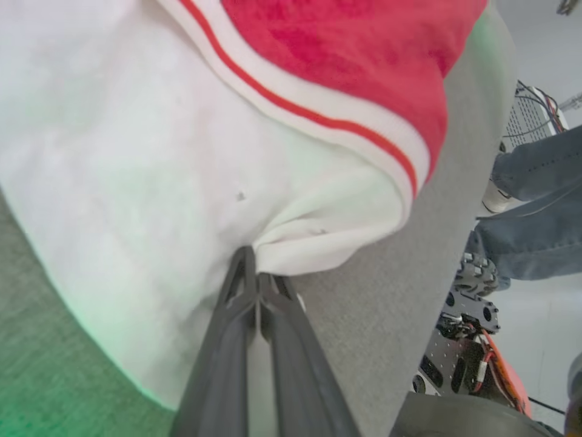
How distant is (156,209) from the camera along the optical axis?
100 millimetres

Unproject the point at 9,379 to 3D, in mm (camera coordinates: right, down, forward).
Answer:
(-84, 49, 79)

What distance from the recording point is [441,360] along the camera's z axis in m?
0.47

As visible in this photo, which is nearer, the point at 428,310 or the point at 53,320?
the point at 53,320

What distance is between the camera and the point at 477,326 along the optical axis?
50.4 centimetres

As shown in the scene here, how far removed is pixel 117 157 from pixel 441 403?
41.1cm

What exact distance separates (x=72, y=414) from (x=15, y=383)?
0.02 metres

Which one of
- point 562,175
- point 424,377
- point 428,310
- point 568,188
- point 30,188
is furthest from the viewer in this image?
point 562,175

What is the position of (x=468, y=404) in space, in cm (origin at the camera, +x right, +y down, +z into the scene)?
(18.9, 19.9, 33.7)

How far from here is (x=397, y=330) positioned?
182mm

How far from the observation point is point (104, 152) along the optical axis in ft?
0.30

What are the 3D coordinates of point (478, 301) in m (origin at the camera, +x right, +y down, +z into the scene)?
(0.300, 0.135, 0.514)

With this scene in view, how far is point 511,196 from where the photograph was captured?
89.4 centimetres

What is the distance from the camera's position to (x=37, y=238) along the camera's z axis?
0.274 feet

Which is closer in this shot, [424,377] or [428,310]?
[428,310]

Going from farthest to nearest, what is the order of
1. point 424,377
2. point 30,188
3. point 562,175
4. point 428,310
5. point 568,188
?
point 562,175 → point 568,188 → point 424,377 → point 428,310 → point 30,188

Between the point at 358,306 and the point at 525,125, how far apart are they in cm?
124.1

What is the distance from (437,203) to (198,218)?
0.601 feet

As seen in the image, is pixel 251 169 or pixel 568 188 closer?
pixel 251 169

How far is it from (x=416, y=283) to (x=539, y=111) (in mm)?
1197

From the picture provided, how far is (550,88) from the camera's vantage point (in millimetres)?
1193

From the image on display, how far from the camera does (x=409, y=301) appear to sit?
19.3 centimetres

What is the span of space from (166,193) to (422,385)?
18.26 inches
